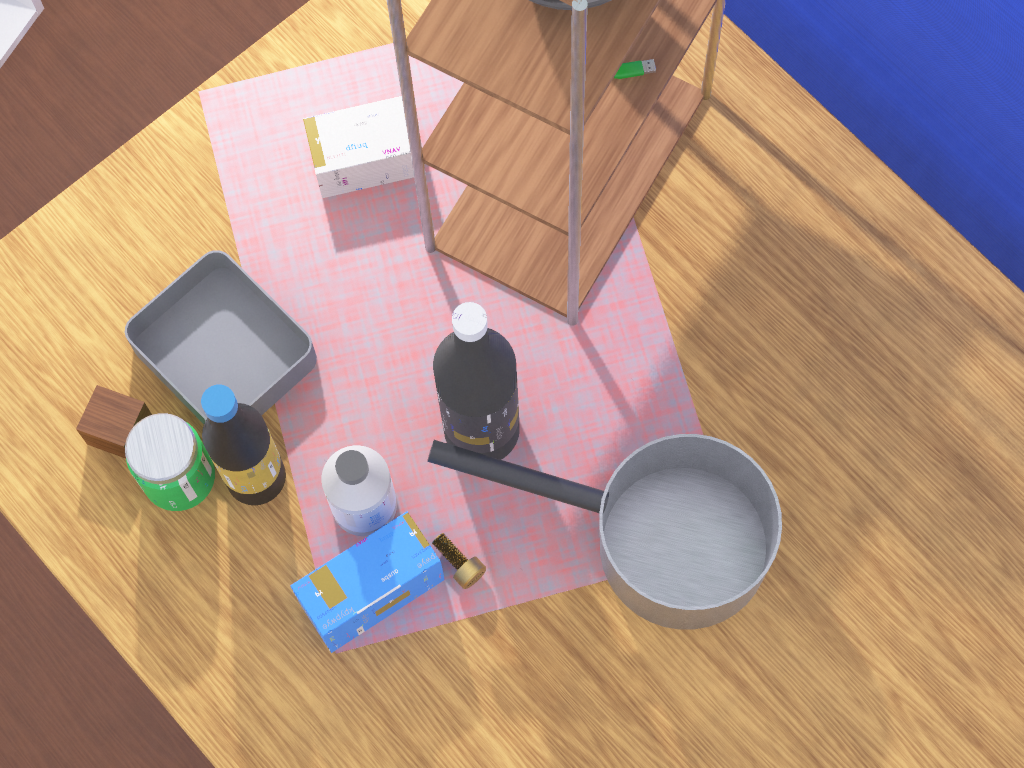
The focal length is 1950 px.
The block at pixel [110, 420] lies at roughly 191 cm from the camera.
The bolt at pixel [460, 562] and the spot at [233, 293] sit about 37 cm from each other.
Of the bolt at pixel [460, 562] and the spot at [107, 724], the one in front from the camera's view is the bolt at pixel [460, 562].
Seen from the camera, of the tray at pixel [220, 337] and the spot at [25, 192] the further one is the spot at [25, 192].
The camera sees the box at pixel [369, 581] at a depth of 182 cm.
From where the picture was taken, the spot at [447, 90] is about 208 cm away.
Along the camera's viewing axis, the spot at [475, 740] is 185 cm out.
